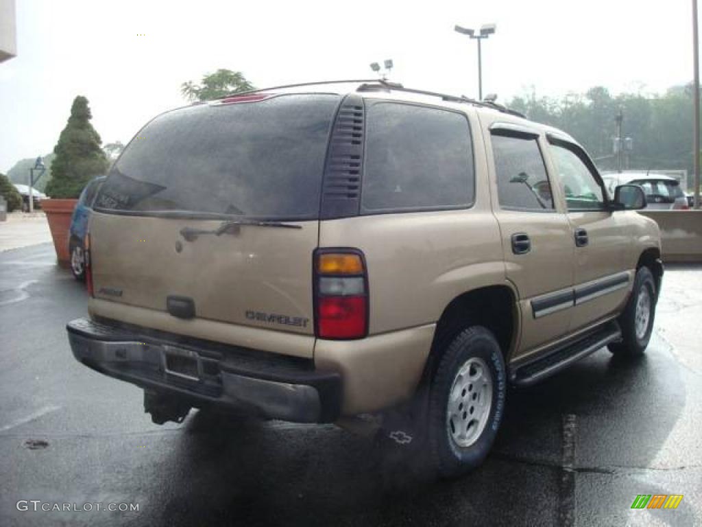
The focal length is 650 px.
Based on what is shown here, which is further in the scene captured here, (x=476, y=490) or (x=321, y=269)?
(x=476, y=490)

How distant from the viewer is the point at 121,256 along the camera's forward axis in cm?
332

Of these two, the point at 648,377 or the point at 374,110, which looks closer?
the point at 374,110

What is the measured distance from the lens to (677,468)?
3426mm

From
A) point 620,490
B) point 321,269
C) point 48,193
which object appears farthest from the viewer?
point 48,193

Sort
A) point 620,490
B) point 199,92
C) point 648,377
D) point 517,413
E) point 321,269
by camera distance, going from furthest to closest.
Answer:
point 199,92 > point 648,377 > point 517,413 > point 620,490 > point 321,269

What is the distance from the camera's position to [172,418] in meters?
3.61

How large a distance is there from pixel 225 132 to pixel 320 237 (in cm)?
86

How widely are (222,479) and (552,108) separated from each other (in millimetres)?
55659

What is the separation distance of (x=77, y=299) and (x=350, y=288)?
659 cm

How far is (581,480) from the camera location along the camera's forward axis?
328 cm

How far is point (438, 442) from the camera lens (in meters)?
3.10

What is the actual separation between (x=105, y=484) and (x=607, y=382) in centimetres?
362

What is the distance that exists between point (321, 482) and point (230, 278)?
117cm

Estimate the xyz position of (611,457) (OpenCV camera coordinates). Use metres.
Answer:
(1.43, 1.06, 3.56)

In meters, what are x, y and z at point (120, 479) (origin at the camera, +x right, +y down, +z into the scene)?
(-1.15, 1.08, 3.26)

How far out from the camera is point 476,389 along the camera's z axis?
3.46 meters

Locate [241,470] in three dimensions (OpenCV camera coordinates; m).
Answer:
(-0.57, 1.08, 3.39)

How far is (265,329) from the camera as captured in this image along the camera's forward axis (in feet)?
9.20

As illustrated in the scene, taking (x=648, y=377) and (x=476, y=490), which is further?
(x=648, y=377)

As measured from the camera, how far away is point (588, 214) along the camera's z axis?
14.9ft

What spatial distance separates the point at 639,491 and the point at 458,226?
156 centimetres

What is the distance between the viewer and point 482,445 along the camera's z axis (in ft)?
11.3
